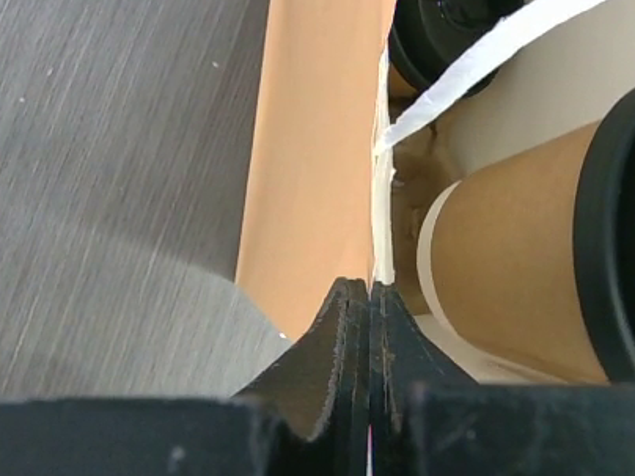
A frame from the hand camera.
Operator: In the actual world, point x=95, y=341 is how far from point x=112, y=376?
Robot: ~2.3 cm.
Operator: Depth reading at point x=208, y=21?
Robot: ~37.7 cm.
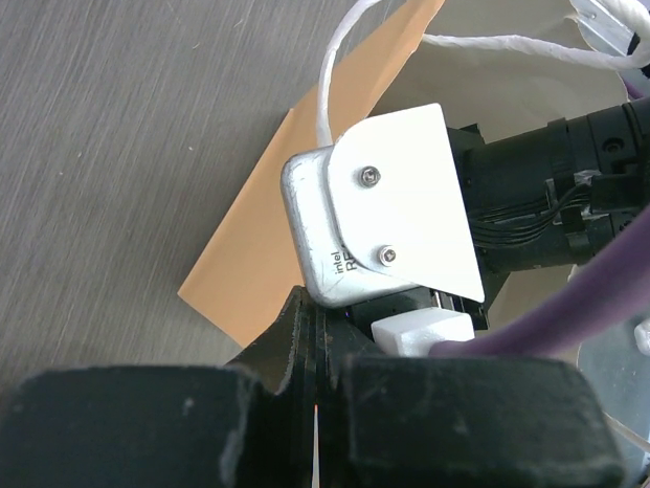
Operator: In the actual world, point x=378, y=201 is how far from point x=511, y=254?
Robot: ~8.9 cm.
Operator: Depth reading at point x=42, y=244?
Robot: ~33.6 cm.
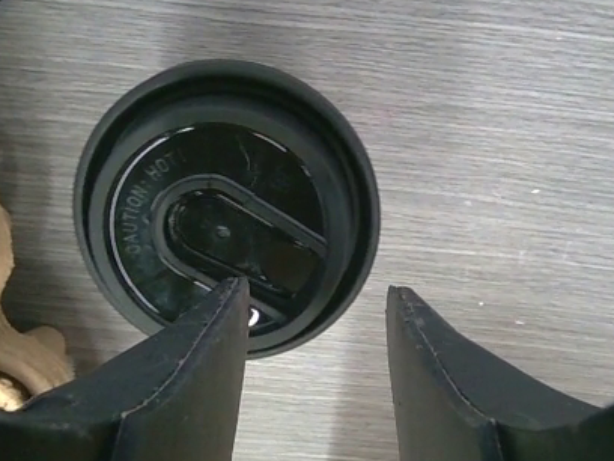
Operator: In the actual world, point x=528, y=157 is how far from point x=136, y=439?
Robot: ~22.9 cm.
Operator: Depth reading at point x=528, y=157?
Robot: ~25.3 cm.
